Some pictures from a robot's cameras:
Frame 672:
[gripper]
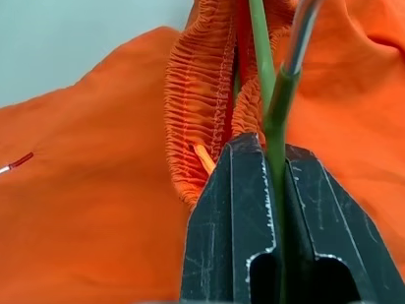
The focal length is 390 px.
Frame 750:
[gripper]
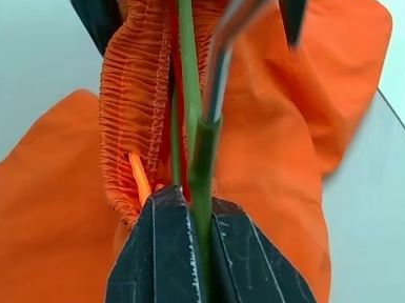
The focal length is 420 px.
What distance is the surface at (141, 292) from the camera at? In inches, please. 2.4
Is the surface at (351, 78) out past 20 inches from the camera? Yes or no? no
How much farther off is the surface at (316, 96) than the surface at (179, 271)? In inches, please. 9.0
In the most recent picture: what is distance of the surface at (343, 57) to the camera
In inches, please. 12.9
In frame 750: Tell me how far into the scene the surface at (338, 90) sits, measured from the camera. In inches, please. 12.2
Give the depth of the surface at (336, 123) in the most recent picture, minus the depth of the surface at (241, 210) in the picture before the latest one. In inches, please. 9.1
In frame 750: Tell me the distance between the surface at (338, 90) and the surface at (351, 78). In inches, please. 0.9
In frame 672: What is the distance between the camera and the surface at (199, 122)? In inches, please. 5.4
